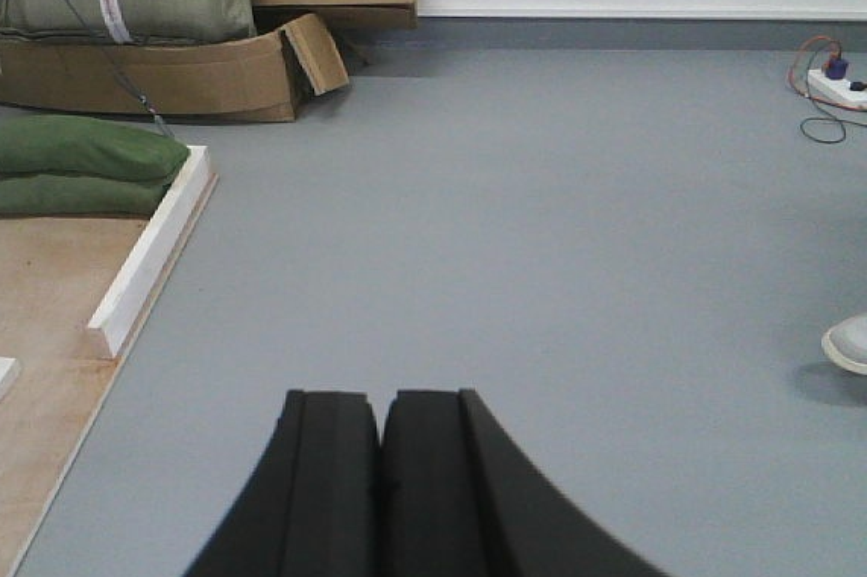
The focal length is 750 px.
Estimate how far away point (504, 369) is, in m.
1.358
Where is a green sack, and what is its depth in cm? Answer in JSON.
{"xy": [32, 145], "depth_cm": 168.8}
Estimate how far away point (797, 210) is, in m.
1.742
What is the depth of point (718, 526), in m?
1.102
